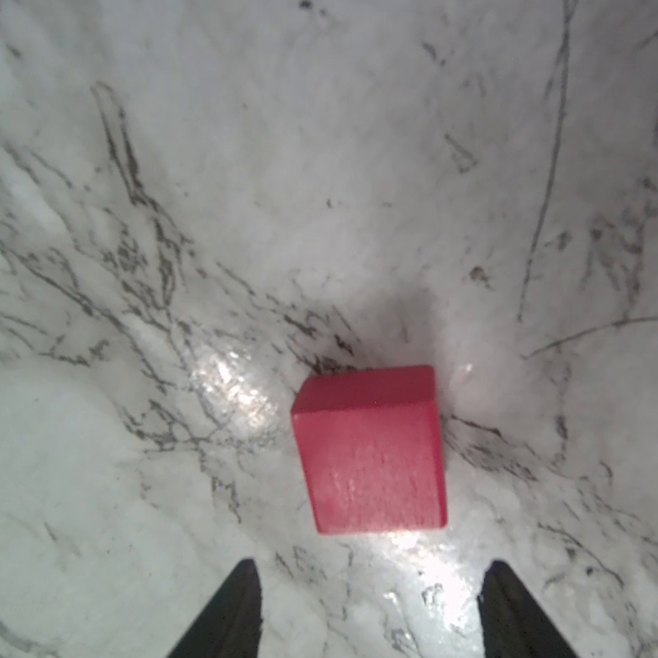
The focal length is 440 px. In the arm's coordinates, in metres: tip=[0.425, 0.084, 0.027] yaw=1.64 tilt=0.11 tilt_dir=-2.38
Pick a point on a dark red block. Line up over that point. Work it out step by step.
Dark red block: at (365, 418)
Going straight down, the gripper lands at: (370, 508)
Error right in the image: about -0.001 m
Error up in the image: about 0.034 m
Image right, in the arm's axes = (cos(yaw), sin(yaw)) = (cos(1.64), sin(1.64)) = (-0.069, 0.998)
Image up, in the arm's axes = (-sin(yaw), cos(yaw)) = (-0.998, -0.069)
Move = error right * image right + error up * image up = -0.001 * (-0.069, 0.998) + 0.034 * (-0.998, -0.069) = (-0.034, -0.003) m
New position = tip + move = (0.425, 0.084) + (-0.034, -0.003) = (0.391, 0.081) m
Length of the move = sqrt((-0.034)^2 + (-0.003)^2) = 0.034 m
Lined up before the move (within 0.02 m)? 0.034 >= 0.02, so no
